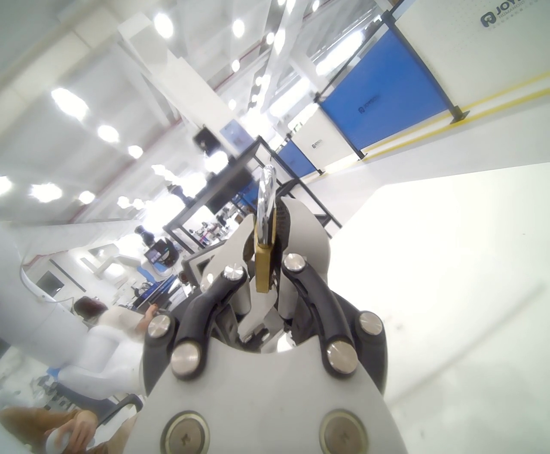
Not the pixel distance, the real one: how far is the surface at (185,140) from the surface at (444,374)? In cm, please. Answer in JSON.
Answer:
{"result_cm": 524.3}
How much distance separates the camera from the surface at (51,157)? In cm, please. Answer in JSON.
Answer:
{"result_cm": 291.0}
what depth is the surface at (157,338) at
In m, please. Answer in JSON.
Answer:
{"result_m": 0.066}
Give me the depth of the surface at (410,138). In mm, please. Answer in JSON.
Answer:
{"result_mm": 2378}
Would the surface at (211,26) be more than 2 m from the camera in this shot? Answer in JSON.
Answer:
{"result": true}
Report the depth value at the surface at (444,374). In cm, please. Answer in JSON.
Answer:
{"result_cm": 21.2}
